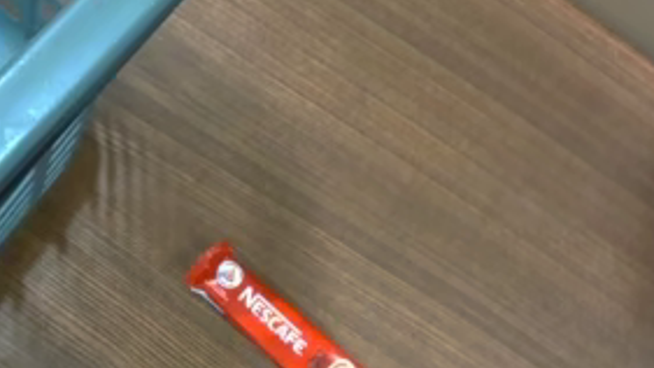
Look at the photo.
Prompt: The surface at column 110, row 336 or the surface at column 545, row 276, which one's closer? Answer in a sentence.
Response: The surface at column 110, row 336 is nearer.

Prompt: The surface at column 503, row 243 or the surface at column 275, row 336, which one's closer? Answer in a sentence.
Response: The surface at column 275, row 336 is nearer.

Prompt: The surface at column 217, row 94 or the surface at column 161, row 1, which one's closer? Answer in a sentence.
Response: The surface at column 161, row 1 is nearer.

